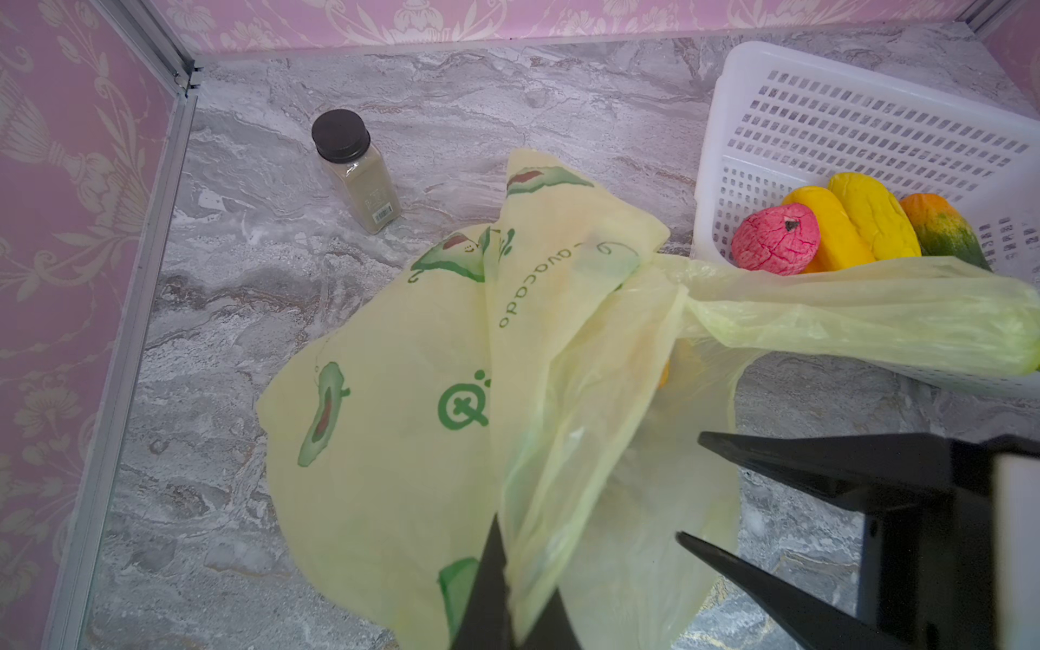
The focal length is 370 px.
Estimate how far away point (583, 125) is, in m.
0.45
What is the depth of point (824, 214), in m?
0.36
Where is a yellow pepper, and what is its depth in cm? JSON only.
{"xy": [872, 206], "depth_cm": 37.1}
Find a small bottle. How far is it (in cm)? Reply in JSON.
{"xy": [352, 158], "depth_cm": 30.2}
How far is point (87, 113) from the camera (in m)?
0.38
